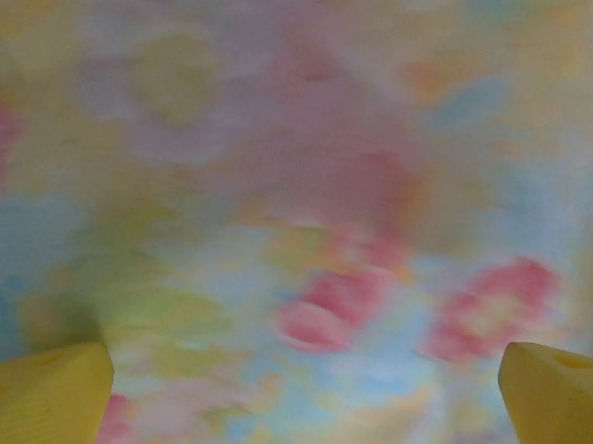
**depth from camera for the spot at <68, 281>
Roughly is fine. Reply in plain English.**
The spot at <68, 281> lies at roughly 10 cm from the camera.

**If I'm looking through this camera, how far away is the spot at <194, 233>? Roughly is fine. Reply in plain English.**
The estimated depth of the spot at <194, 233> from the camera is 10 cm.

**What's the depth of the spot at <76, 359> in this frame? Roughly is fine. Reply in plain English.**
The spot at <76, 359> lies at roughly 8 cm from the camera.

